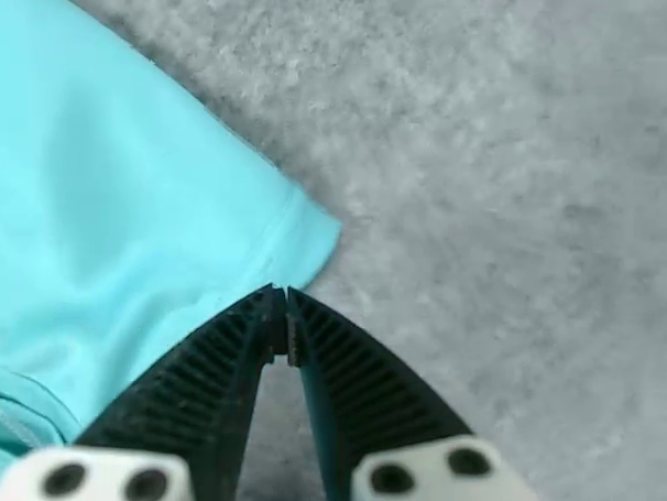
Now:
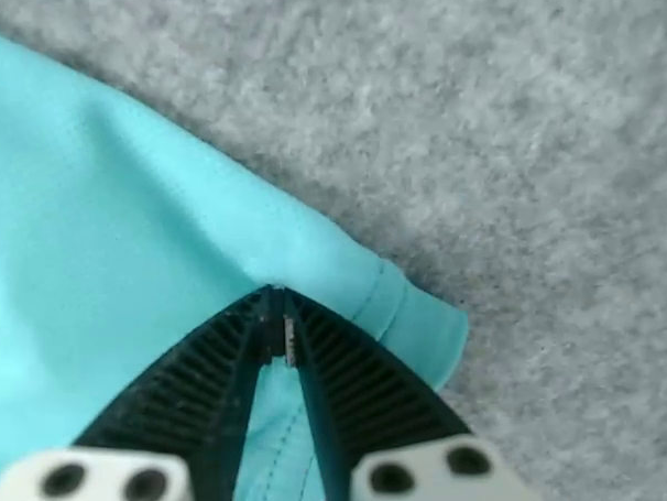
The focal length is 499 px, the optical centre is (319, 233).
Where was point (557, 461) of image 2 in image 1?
[400, 339]
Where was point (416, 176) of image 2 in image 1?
[319, 122]
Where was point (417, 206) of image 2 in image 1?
[319, 142]
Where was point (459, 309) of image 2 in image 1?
[337, 220]
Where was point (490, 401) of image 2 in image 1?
[358, 287]
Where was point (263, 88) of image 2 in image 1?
[233, 52]
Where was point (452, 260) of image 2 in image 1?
[339, 181]
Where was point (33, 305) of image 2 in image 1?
[55, 177]
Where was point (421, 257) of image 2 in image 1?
[318, 177]
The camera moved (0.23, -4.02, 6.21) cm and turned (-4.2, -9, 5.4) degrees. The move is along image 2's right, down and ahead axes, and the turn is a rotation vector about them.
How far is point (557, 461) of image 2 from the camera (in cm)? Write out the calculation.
Same point in image 1: (400, 339)
Lens distortion: small
With the camera's turn undone = (400, 339) rotated by (4.2, 9, -5.4) degrees = (490, 293)
Shift in y = 293 - 461 = -168 px
Pixels from centre = 293 - 233 = 60 px
Depth = (focal length * move down - pixels from centre * move ahead) / shift = (499 * (-4.02) - 60 * 6.21) / (-168) = (-2005.98 - 372.6) / (-168) = -2378.58 / (-168) = 14.2 cm
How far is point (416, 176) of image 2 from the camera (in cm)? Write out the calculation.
Same point in image 1: (319, 122)
Lens distortion: small
With the camera's turn undone = (319, 122) rotated by (4.2, 9, -5.4) degrees = (386, 78)
Shift in y = 78 - 176 = -98 px
Pixels from centre = 78 - 233 = -155 px
Depth = (focal length * move down - pixels from centre * move ahead) / shift = (499 * (-4.02) - (-155) * 6.21) / (-98) = (-2005.98 - (-962.55)) / (-98) = -1043.43 / (-98) = 10.6 cm
